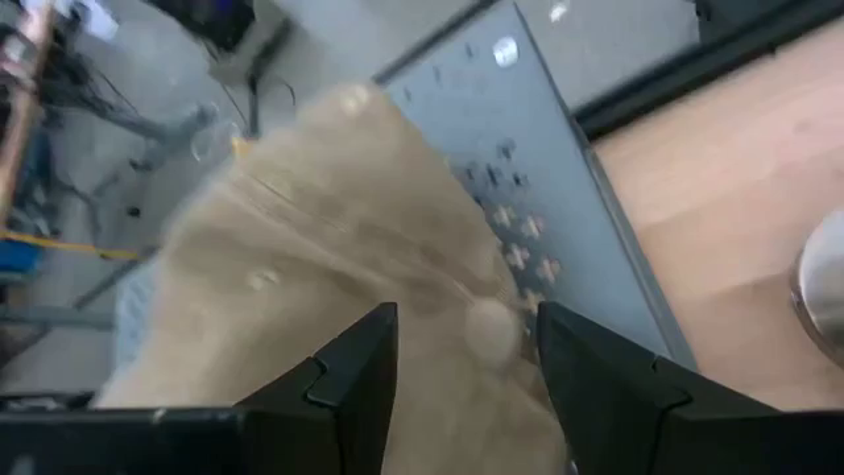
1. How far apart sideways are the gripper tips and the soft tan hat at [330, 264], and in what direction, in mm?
40 millimeters left
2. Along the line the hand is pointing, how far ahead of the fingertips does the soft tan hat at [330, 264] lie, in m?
approximately 0.026 meters
